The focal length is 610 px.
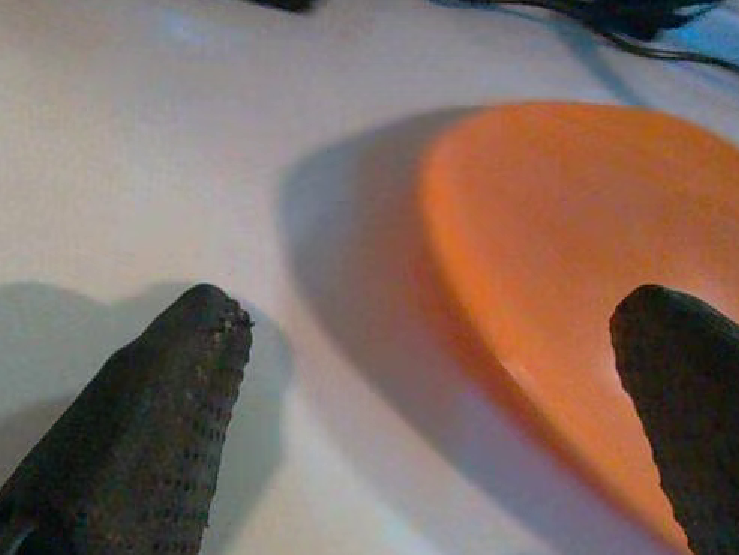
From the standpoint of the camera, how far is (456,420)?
144 millimetres

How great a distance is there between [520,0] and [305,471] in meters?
0.333

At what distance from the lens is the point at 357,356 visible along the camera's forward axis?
146 millimetres

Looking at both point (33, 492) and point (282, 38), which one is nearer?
point (33, 492)

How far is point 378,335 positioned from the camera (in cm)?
15.2

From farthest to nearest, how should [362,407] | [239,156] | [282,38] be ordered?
[282,38] > [239,156] > [362,407]

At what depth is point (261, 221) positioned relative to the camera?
16.3 cm

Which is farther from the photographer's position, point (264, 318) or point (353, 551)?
point (264, 318)

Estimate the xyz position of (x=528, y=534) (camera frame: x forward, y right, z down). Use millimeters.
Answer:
(133, 35, 57)

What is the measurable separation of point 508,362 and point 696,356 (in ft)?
0.193

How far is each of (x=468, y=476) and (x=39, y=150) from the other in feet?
0.431

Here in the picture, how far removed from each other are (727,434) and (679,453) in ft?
0.038

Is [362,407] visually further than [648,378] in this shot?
Yes

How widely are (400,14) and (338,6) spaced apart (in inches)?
1.47

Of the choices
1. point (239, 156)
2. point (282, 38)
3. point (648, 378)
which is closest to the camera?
point (648, 378)

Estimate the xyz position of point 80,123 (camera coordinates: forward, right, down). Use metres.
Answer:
(0.164, -0.078, -0.042)

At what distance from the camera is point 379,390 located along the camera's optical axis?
0.468 ft

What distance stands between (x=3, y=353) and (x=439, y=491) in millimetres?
93

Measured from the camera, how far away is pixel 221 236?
155mm

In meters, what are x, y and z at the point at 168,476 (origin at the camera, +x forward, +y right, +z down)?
(0.068, -0.022, 0.022)

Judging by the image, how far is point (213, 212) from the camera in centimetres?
16.0

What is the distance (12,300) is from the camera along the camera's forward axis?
125 mm

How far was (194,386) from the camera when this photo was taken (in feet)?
0.249
